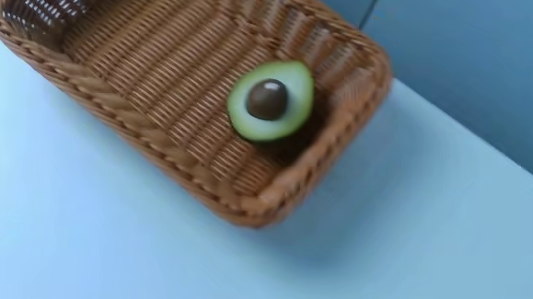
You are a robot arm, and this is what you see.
The estimated width of the avocado is 7.1 centimetres.
